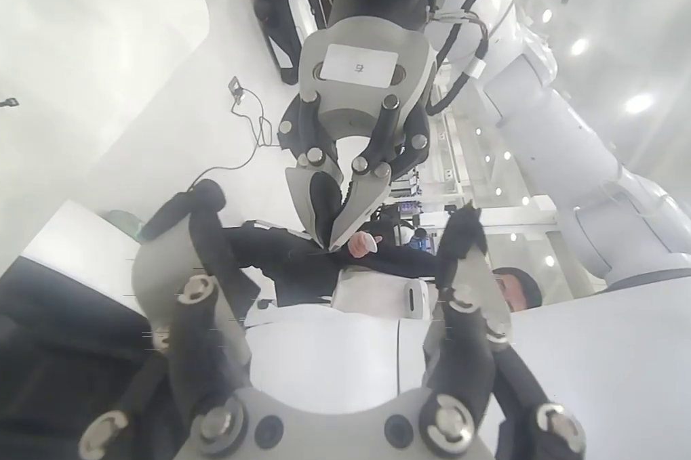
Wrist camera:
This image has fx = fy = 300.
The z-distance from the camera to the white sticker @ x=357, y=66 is 0.16 m.
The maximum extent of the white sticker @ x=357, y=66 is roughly 0.04 m.
